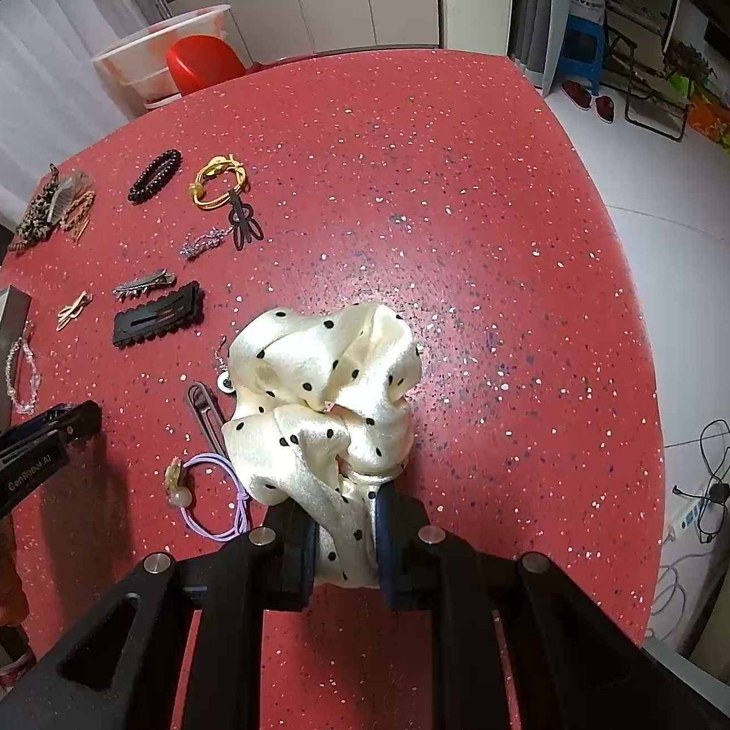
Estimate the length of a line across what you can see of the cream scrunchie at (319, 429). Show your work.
Real size ≈ 5.7 cm
Opposite edges: (223, 431), (410, 449)
Apparent size = √((410 − 223)² + (449 − 431)²) = 188 px
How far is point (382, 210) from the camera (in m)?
0.21
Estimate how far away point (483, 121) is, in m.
0.21
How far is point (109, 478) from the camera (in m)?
0.20
